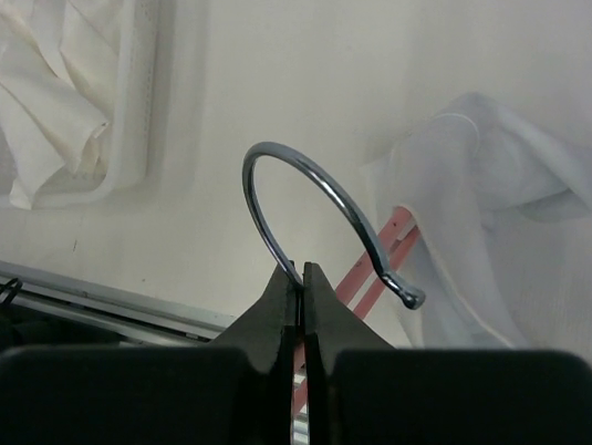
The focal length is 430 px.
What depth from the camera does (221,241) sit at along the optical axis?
0.516 m

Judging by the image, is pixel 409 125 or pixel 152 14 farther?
pixel 152 14

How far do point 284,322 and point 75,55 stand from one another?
1.534 feet

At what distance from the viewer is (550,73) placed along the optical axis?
16.92 inches

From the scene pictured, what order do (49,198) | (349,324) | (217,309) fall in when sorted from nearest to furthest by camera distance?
(349,324), (49,198), (217,309)

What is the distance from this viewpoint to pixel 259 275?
0.499 metres

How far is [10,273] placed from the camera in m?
0.613

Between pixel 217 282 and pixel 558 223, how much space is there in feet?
1.211

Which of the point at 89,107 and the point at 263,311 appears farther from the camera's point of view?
the point at 89,107

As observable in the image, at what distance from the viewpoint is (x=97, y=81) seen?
18.22 inches

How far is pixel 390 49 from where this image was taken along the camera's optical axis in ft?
1.573

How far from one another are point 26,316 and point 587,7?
2.451 ft

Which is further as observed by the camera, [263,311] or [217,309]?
[217,309]

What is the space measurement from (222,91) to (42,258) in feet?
1.093

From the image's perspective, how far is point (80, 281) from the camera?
1.873ft

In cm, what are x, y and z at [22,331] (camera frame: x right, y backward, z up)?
(-31.5, -50.4, -12.6)

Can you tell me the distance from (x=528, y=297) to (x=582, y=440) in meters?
0.442

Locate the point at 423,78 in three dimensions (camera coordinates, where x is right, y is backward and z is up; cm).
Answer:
(13.9, -46.6, 15.8)

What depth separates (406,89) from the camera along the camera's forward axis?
47.0 cm

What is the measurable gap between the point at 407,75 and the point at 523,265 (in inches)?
9.17

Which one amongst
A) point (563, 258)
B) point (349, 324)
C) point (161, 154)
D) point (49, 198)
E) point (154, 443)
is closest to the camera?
point (154, 443)

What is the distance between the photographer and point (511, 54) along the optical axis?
0.442 meters

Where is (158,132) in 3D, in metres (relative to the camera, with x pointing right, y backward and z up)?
(-0.175, -0.555, 0.115)
